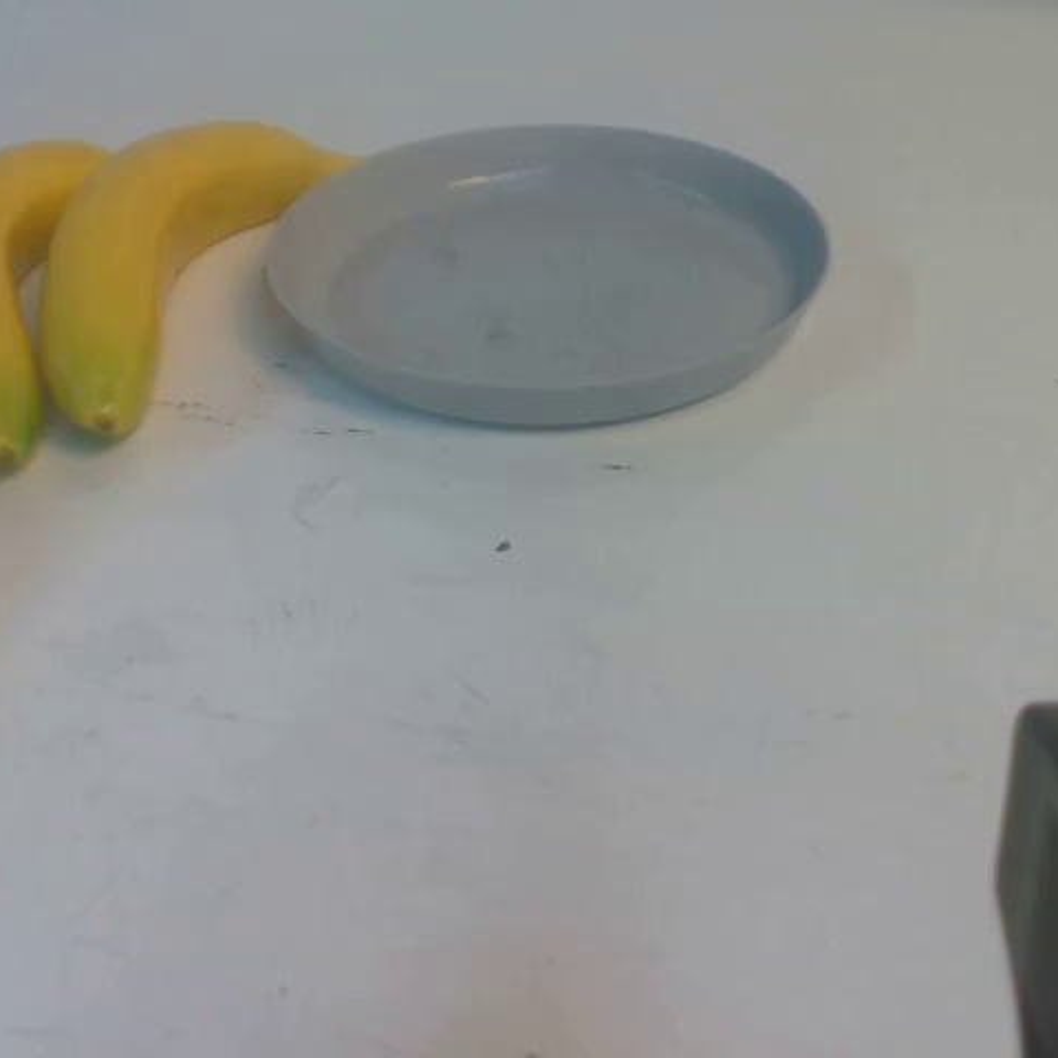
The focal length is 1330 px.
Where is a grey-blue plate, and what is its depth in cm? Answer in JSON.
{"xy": [549, 386], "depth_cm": 39.4}
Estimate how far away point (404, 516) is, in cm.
37.3
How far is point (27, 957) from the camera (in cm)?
26.6
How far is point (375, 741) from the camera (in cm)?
30.9
